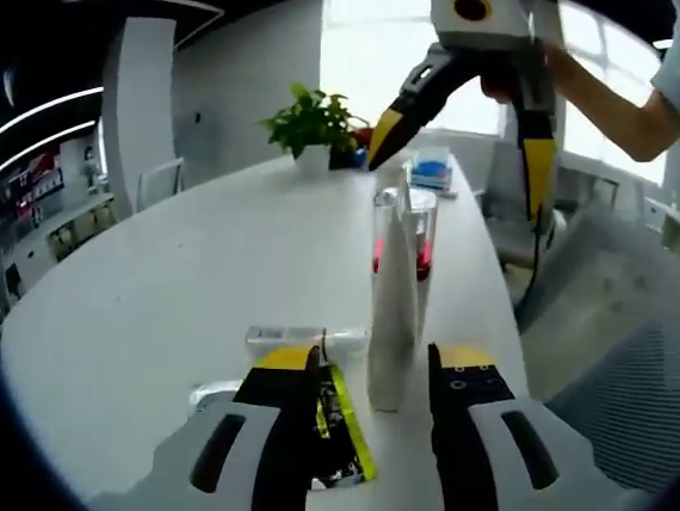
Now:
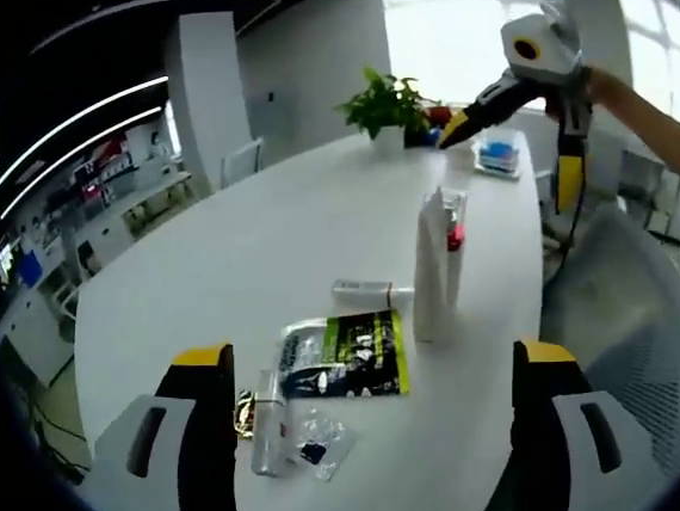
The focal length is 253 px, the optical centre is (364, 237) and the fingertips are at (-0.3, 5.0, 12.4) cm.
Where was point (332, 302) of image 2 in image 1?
[248, 358]
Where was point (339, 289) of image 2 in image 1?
[256, 340]
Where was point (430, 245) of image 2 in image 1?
[402, 260]
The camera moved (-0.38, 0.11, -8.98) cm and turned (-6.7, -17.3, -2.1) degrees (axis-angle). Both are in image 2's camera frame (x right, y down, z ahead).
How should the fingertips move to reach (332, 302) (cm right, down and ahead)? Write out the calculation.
In image 1: (248, 358)
Lens distortion: too large to triangulate
Depth ≈ 35.4 cm
Right of the camera ≈ -4.7 cm
Down from the camera ≈ 9.3 cm
From the fingertips = (right, down, depth) − fingertips = (-4.7, 9.3, 35.4) − (-0.3, 5.0, 12.4) = (-4.4, 4.3, 23.0) cm
If I closed now, would that point be between the fingertips? no
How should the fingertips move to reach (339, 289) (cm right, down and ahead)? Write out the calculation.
In image 1: (256, 340)
Lens distortion: too large to triangulate
Depth ≈ 34.2 cm
Right of the camera = (x − centre x) × depth / focal length = (339 − 364) × 34.2 / 253 = -3.4 cm
Down from the camera = (y − centre y) × depth / focal length = (289 − 237) × 34.2 / 253 = 7.0 cm
From the fingertips = (right, down, depth) − fingertips = (-3.4, 7.0, 34.2) − (-0.3, 5.0, 12.4) = (-3.1, 2.0, 21.8) cm
If I closed now, would that point be between the fingertips? no
